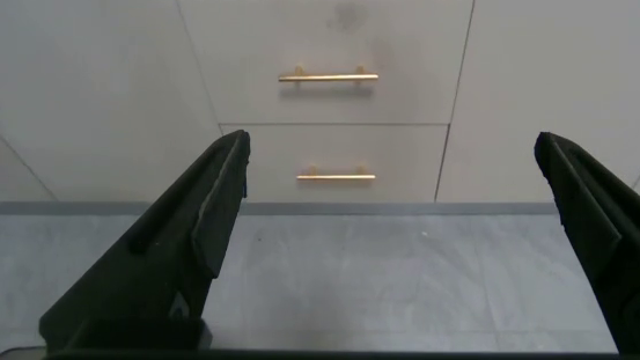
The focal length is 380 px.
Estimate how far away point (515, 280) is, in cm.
76.1
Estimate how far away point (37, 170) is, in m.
0.75
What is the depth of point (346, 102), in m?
0.66
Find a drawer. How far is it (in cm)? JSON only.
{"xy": [262, 36], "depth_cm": 56.2}
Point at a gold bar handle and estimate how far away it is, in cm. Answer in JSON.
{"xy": [298, 76], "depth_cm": 60.3}
